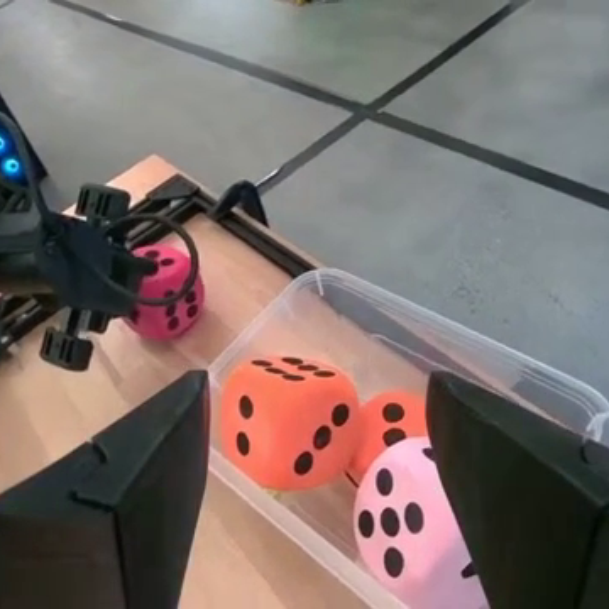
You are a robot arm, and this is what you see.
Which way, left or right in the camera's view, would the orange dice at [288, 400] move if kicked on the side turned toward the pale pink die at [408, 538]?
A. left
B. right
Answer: A.
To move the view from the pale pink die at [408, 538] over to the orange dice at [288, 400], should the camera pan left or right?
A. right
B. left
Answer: B.
